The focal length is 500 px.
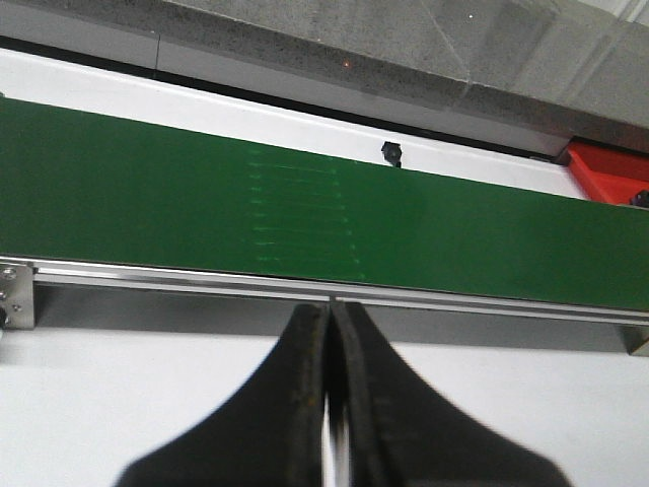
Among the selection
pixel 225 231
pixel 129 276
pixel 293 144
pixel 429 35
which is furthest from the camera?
pixel 429 35

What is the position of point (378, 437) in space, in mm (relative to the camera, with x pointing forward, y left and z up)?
(66, -7, -29)

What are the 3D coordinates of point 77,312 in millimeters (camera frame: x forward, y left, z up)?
(353, 174, -65)

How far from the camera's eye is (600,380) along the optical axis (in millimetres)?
474

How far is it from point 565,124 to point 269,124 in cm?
41.7

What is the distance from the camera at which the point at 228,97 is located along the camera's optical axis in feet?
1.99

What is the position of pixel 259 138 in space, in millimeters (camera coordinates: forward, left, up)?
(569, 76, 94)

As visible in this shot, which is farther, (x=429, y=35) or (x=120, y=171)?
(x=429, y=35)

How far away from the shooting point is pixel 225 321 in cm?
38.8

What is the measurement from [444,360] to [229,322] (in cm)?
18.8

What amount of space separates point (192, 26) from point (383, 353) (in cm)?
52.5

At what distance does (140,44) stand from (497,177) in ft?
1.57

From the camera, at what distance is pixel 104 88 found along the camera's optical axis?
537 millimetres

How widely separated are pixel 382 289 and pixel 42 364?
233 mm

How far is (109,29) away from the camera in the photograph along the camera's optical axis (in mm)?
538

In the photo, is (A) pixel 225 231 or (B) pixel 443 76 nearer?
(A) pixel 225 231

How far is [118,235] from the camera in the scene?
32.4cm

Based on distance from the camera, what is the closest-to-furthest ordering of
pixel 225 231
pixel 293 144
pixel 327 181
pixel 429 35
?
pixel 225 231 → pixel 327 181 → pixel 293 144 → pixel 429 35

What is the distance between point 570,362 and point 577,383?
0.02 metres

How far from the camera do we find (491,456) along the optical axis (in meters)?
0.06

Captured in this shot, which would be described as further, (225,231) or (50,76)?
(50,76)

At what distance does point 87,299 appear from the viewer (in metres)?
0.36

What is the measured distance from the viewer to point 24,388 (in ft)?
1.01
